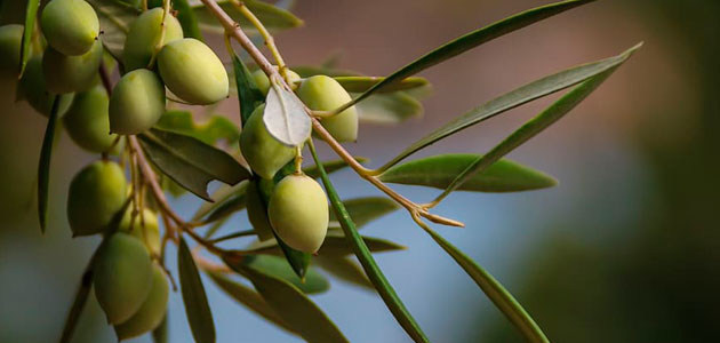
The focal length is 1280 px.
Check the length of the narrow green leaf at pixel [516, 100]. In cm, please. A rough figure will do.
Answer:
6 centimeters
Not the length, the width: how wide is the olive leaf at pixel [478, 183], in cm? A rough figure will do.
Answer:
1 centimeter
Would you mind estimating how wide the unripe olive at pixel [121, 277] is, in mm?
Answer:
15 millimeters
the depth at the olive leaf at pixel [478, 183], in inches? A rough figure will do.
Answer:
13 inches
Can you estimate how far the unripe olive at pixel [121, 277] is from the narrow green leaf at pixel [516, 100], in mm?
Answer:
111 millimeters
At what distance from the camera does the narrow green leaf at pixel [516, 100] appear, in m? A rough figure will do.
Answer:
0.28 meters
